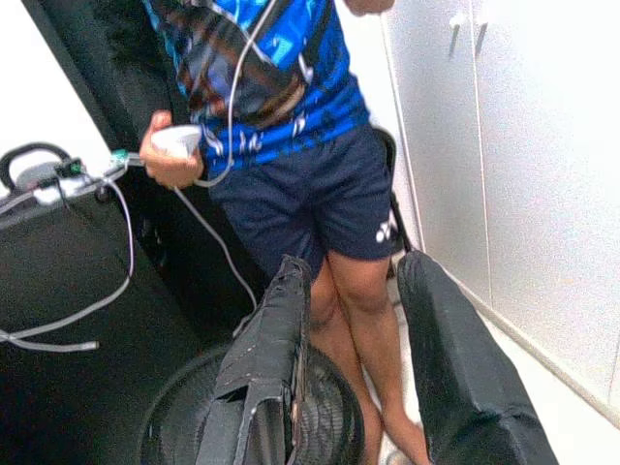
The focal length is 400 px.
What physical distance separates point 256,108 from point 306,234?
249 millimetres

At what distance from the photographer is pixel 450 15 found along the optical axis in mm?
839

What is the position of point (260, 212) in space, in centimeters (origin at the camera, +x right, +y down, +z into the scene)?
(-9.4, -3.9, 70.4)

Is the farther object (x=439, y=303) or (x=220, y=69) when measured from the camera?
(x=220, y=69)

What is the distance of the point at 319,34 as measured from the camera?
0.62 meters

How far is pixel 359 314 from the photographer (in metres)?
0.87

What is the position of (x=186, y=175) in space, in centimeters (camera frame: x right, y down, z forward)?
(-17.7, -8.2, 55.4)

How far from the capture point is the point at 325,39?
0.64 m

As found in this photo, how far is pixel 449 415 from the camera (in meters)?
0.07

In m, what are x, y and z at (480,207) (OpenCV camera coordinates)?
(0.441, -0.070, 1.035)

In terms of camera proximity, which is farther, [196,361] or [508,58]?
[508,58]

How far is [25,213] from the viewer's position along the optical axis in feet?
2.23

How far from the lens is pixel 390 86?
1208mm

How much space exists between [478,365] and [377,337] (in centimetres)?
86.4

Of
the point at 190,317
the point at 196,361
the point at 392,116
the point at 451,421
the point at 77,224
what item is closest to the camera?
the point at 451,421

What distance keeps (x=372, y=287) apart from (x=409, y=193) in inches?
26.51

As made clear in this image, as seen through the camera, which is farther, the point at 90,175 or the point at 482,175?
the point at 482,175

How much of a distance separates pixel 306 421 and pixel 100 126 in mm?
720

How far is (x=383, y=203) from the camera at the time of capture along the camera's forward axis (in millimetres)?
748

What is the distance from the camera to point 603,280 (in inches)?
29.14

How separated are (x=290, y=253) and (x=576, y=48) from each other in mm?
570

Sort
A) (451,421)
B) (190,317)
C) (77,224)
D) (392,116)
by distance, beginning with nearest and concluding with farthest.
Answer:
1. (451,421)
2. (77,224)
3. (190,317)
4. (392,116)

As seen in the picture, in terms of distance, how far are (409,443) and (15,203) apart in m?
0.97
